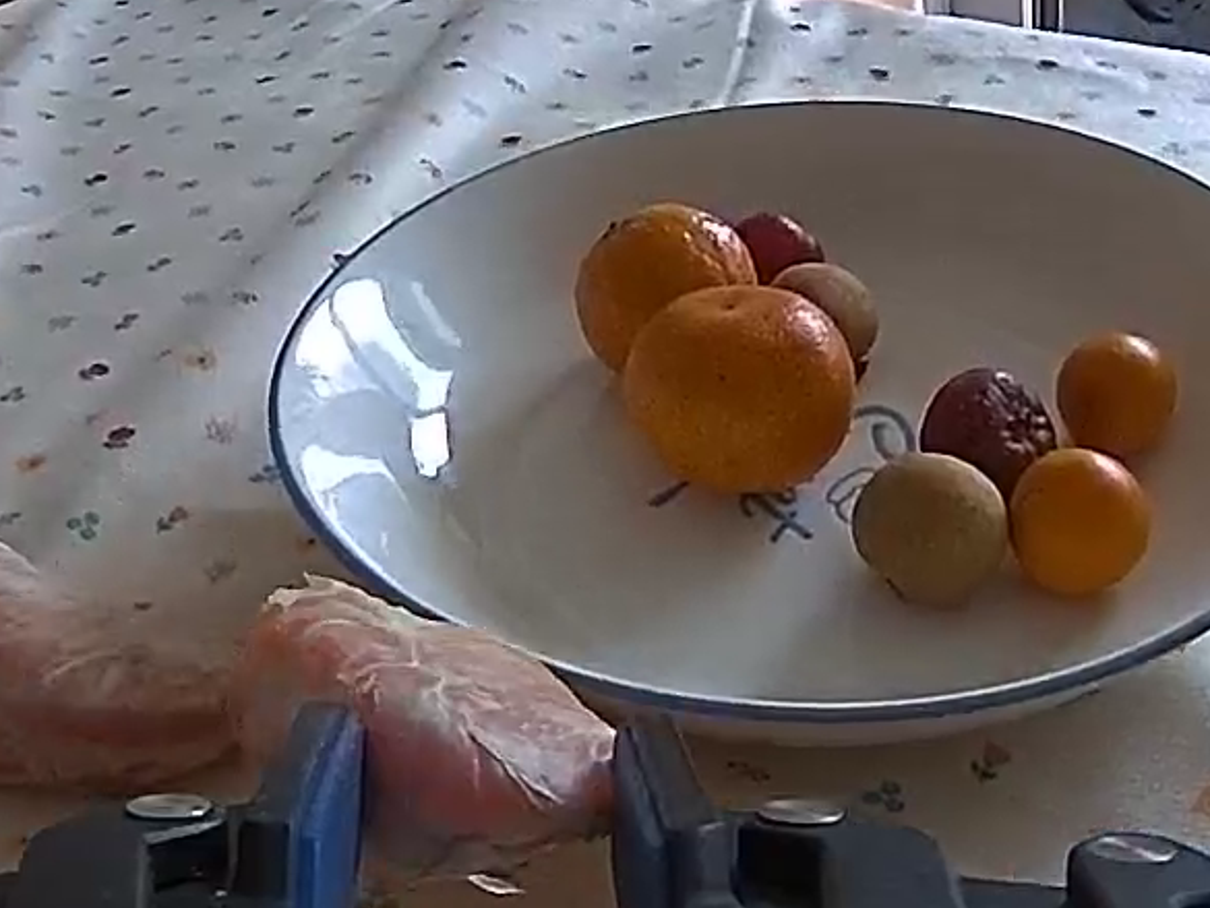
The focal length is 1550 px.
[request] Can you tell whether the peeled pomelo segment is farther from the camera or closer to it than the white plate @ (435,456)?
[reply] closer
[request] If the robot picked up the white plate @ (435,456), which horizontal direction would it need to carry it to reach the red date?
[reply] right
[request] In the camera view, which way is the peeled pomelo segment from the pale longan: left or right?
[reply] left
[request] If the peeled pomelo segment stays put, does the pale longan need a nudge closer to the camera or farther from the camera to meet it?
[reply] closer
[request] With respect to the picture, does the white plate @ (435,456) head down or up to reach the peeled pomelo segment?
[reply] down
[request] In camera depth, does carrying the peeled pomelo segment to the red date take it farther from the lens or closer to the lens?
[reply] farther
